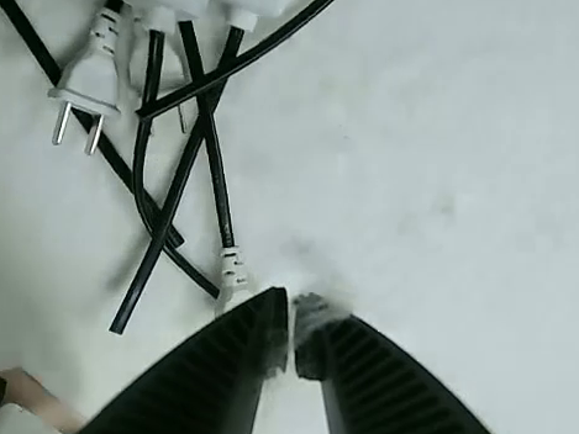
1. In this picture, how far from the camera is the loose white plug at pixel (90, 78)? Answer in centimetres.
Approx. 20.4 cm
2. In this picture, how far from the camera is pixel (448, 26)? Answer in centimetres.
Approx. 23.7 cm
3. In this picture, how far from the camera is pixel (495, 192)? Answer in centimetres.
Approx. 25.9 cm
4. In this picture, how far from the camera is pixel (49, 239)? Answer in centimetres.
Approx. 22.9 cm
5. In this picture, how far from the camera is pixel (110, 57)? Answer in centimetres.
Approx. 20.6 cm
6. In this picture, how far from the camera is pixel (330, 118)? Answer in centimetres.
Approx. 23.8 cm
